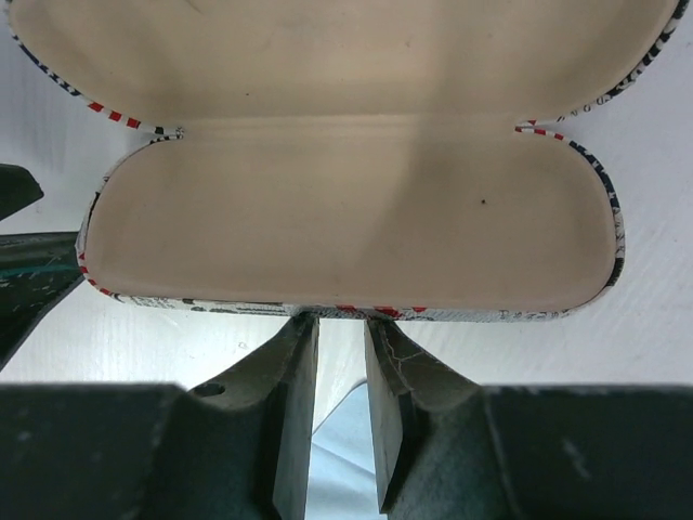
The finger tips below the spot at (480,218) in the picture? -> yes
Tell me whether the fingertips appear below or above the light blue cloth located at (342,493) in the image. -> above
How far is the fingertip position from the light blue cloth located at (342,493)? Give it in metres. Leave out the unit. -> 0.12
